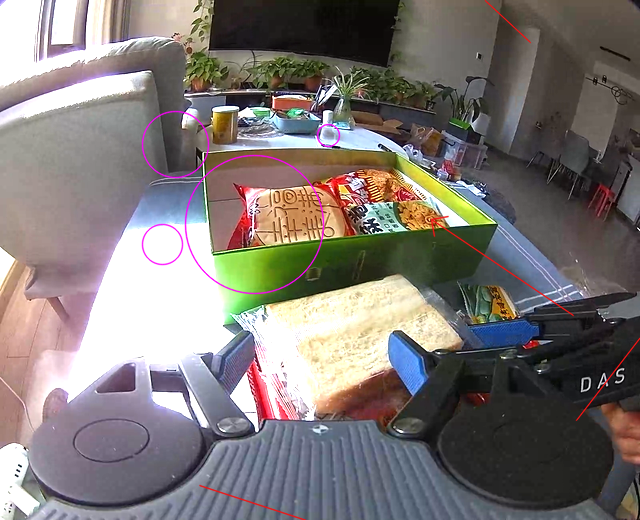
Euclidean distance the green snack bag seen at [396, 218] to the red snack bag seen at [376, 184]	90 mm
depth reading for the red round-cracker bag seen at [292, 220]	244 mm
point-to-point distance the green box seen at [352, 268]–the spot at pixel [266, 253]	70 mm
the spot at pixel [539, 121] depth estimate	3180 mm
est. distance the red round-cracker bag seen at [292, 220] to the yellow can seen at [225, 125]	748 mm
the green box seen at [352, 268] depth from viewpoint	227 mm
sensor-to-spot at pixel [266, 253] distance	190 mm
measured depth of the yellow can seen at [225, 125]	815 mm
